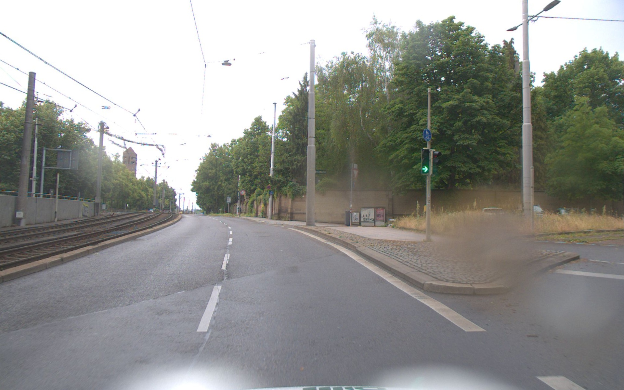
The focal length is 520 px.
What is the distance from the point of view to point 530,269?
949 cm

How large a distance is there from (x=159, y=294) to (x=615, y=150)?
3677 centimetres

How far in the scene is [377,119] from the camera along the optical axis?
43.7 meters

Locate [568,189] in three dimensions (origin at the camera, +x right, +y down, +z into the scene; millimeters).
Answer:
(18607, -127, 38899)

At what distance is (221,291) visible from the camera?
8.21 meters

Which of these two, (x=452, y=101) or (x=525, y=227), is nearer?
(x=525, y=227)

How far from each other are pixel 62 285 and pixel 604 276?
9.58 m

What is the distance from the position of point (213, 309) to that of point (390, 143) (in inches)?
1371

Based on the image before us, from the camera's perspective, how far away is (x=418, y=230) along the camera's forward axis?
2343 centimetres

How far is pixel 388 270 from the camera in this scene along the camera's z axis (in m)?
10.4

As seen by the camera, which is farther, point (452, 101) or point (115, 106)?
point (452, 101)

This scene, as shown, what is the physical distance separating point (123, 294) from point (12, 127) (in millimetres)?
62577

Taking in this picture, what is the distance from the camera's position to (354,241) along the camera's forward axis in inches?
591

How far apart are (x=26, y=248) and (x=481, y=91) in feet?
104

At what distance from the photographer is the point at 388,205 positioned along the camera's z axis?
44.5 m

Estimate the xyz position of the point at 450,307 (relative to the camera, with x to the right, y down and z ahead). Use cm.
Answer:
(180, 148, 708)

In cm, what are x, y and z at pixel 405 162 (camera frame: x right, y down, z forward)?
(739, -229, 4367)

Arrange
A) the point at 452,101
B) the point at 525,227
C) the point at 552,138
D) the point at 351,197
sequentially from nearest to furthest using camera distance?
1. the point at 525,227
2. the point at 452,101
3. the point at 351,197
4. the point at 552,138

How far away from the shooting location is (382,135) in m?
42.7

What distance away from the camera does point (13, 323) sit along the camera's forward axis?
626 centimetres

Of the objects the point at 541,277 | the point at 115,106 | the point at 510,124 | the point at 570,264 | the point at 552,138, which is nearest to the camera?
the point at 541,277

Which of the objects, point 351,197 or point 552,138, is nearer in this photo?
point 351,197

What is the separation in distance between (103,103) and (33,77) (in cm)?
391
